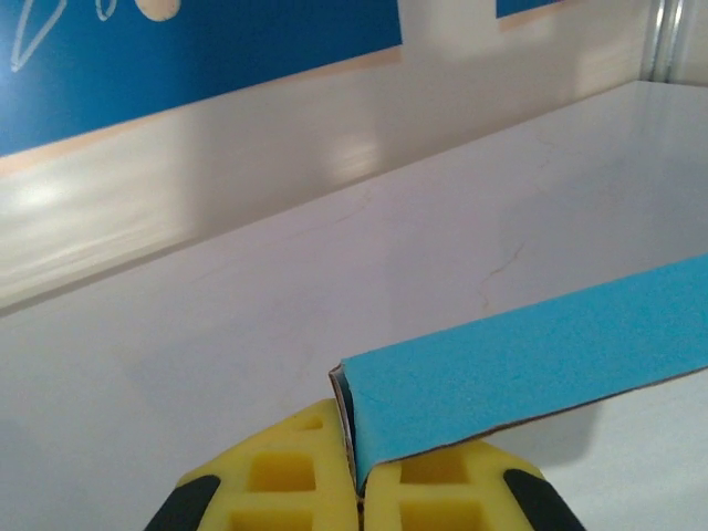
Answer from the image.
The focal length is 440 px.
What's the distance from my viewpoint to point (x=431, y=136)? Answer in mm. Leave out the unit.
536

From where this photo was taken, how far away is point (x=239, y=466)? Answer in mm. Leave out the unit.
66

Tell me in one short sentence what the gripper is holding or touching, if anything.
The gripper is touching the end of a long light blue cardboard piece.

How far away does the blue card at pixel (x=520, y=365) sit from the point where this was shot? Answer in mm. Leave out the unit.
78

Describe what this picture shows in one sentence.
Yellow gripper fingers are at the end of a long light blue cardboard piece above a whitish surface, with dark blue panels on a pale wall behind.

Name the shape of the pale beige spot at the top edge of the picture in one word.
Round

